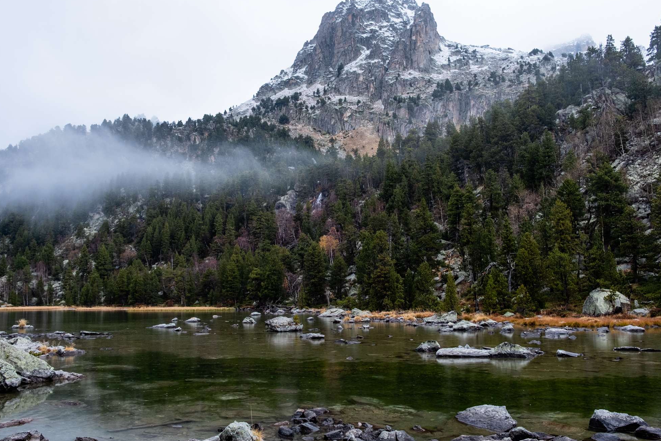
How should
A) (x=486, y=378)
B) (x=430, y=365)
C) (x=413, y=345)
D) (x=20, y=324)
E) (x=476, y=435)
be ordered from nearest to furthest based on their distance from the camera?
(x=476, y=435), (x=486, y=378), (x=430, y=365), (x=413, y=345), (x=20, y=324)

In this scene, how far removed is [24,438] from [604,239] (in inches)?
3235

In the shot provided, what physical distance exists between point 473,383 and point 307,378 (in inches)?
339

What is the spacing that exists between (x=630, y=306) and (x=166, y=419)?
6017 centimetres

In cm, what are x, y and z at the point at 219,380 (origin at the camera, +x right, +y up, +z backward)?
(-612, -876, -2371)

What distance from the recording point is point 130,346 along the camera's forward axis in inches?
1558

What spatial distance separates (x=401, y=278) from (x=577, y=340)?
4095 cm

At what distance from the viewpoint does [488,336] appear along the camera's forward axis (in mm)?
44972

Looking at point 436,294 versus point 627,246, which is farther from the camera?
point 436,294

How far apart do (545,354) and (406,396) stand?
16840mm

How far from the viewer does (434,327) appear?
2208 inches

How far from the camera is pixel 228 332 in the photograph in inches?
2071

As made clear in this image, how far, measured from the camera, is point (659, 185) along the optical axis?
219 ft

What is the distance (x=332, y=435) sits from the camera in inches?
561

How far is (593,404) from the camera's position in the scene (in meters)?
17.9

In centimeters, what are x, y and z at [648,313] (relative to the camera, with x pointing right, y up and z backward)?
(3769, -1108, -5413)

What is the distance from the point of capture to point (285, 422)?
15743mm

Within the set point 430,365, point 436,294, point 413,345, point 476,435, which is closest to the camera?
point 476,435

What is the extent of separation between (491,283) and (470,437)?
176 feet

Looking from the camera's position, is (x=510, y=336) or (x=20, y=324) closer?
(x=510, y=336)

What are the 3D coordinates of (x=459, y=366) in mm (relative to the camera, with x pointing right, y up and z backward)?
(8034, -9114, -27877)

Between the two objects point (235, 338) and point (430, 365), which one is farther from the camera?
point (235, 338)

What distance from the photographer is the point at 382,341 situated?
4152 cm
